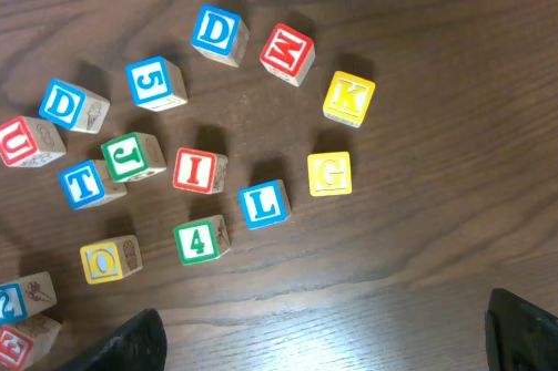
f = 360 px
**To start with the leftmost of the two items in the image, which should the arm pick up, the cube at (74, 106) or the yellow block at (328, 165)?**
the cube

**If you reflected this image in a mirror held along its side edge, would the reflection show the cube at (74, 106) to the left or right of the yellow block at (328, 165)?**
right

